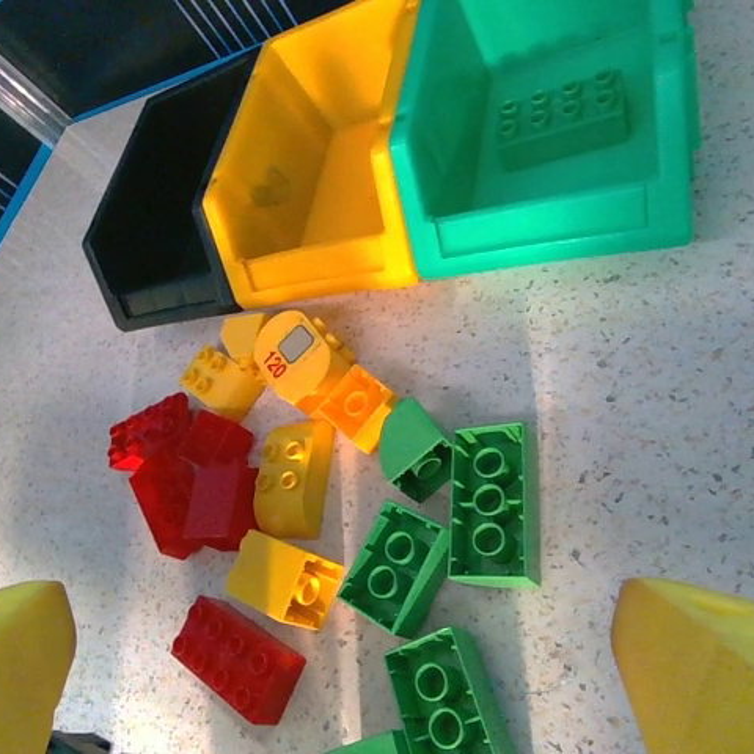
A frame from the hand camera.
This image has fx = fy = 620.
- Which is closer to the tips of the gripper's fingers, the green brick at (395,580) or the red lego at (247,666)?
- The green brick
- Of the two objects the yellow bin at (300,204) and the yellow brick at (275,577), which is at the smaller distance from the gripper's fingertips?
- The yellow brick
